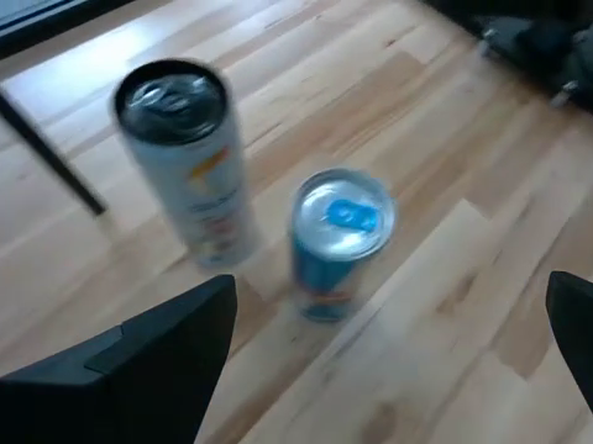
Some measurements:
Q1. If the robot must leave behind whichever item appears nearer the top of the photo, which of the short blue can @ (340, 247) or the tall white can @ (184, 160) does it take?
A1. The short blue can.

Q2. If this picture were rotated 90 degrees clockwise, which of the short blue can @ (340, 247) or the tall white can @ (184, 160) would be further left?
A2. The short blue can.

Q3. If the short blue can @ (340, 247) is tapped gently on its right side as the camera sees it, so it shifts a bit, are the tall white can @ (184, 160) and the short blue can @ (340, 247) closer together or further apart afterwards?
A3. Closer together.

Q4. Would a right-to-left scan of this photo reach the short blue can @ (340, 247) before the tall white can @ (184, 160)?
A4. Yes.

